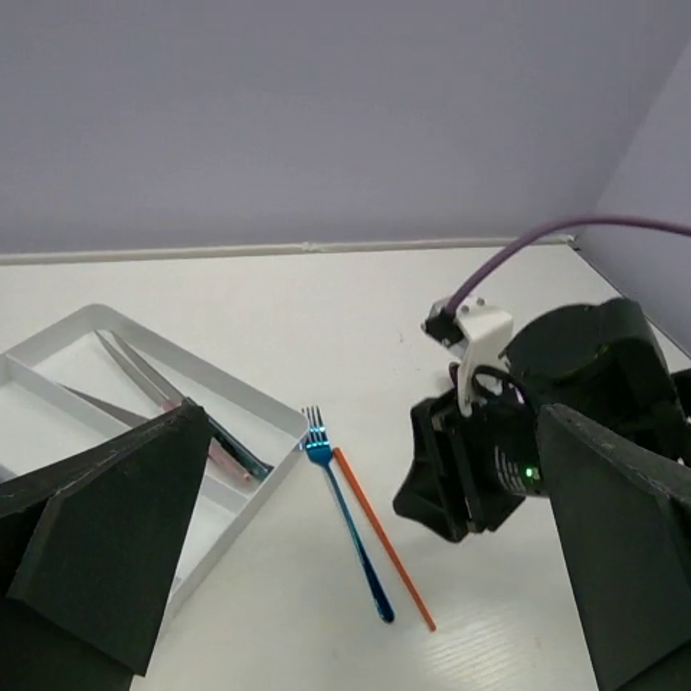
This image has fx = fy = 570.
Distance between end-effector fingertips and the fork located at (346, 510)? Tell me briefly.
About 379 mm.
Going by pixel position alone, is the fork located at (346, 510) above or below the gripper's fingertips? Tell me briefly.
In the photo, the fork located at (346, 510) is below the gripper's fingertips.
